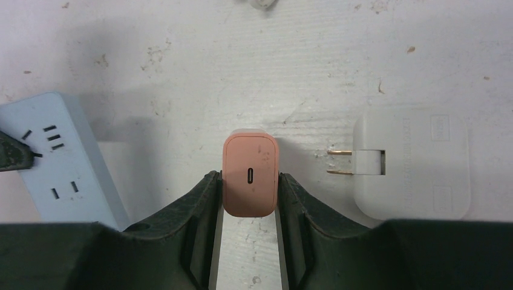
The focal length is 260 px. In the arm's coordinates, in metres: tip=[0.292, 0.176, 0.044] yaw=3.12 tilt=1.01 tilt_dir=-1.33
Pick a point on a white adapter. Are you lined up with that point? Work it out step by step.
White adapter: pixel (68, 179)
Where the gripper would land if lowered straight down: (249, 176)
Error right in the image: about -0.123 m
Error up in the image: about -0.004 m
Image right, in the arm's axes = (cos(yaw), sin(yaw)) = (cos(3.12), sin(3.12)) = (-1.000, 0.022)
Image up, in the arm's axes = (-sin(yaw), cos(yaw)) = (-0.022, -1.000)
Move = error right * image right + error up * image up = -0.123 * (-1.000, 0.022) + (-0.004) * (-0.022, -1.000) = (0.123, 0.001) m
New position = tip + move = (0.292, 0.176) + (0.123, 0.001) = (0.415, 0.177) m
Distance to move = sqrt(0.123^2 + 0.001^2) = 0.123 m
Lined up (within 0.02 m)? 0.123 >= 0.02, so no
